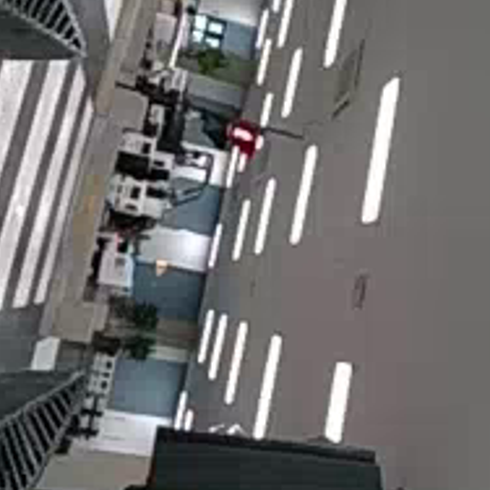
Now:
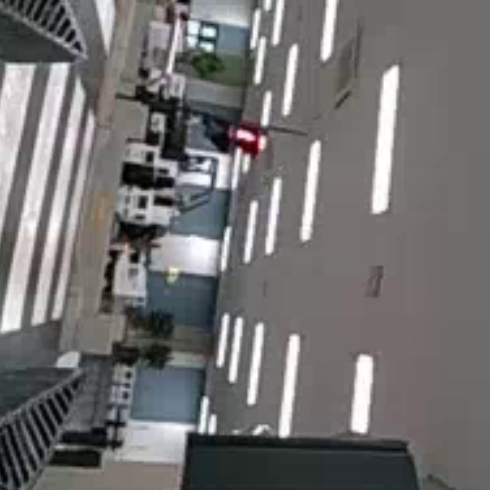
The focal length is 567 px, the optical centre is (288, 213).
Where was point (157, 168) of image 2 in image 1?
[153, 159]
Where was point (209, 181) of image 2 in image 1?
[204, 176]
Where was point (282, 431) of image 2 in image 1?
[257, 432]
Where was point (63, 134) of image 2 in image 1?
[60, 120]
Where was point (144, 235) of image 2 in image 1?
[134, 226]
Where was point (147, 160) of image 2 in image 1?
[143, 151]
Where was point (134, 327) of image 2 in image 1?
[117, 316]
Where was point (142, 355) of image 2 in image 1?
[122, 346]
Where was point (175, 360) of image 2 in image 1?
[157, 353]
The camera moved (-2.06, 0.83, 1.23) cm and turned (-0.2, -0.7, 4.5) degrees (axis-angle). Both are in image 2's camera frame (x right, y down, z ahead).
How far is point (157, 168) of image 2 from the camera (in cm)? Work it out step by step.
Same point in image 1: (153, 159)
Lens distortion: small
Without the rotation = (153, 159) rotated by (0.2, 0.7, -4.5) degrees = (156, 168)
Shift in x = 156 − 157 = -1 px, too small to triangulate
Estimated depth ≈ 925.7 cm
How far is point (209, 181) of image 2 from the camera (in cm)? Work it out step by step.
Same point in image 1: (204, 176)
Lens distortion: small
Without the rotation = (204, 176) rotated by (0.2, 0.7, -4.5) degrees = (208, 181)
Shift in x = 208 − 209 = -1 px, too small to triangulate
Estimated depth ≈ 1247.5 cm
